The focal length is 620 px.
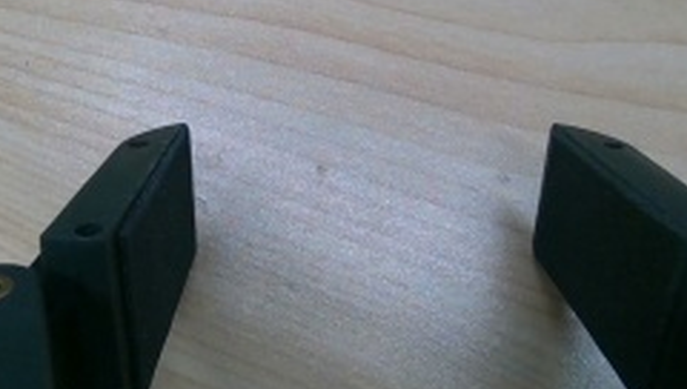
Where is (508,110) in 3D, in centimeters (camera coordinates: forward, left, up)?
(12.0, -3.1, 1.6)

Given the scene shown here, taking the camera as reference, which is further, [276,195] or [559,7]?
[559,7]

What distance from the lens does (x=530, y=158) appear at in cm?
11.6

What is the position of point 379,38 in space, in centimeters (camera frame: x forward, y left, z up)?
(12.6, -0.7, 3.2)

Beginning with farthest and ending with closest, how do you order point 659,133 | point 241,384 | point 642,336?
point 659,133, point 241,384, point 642,336

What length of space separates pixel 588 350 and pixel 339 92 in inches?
2.45

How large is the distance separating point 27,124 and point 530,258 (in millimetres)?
95

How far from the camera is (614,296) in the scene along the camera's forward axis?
7.7 centimetres

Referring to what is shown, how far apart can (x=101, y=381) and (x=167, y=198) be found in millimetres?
23

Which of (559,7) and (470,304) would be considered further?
(559,7)

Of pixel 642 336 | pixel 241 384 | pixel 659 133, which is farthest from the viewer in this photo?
pixel 659 133

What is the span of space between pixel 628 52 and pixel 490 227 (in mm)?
50

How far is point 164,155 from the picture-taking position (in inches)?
3.21

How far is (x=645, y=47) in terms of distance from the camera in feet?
0.42

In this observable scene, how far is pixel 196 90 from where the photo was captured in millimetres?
120

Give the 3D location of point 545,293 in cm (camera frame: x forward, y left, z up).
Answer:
(10.5, -3.3, -1.6)

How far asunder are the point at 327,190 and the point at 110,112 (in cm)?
4.5

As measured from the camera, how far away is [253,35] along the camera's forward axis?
0.13 metres

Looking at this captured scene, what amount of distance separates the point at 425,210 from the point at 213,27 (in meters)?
0.06

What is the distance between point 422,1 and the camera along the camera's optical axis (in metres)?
0.13

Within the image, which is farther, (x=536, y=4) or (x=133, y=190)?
(x=536, y=4)

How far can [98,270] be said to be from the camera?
0.06 m

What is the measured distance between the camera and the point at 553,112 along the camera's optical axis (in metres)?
0.12
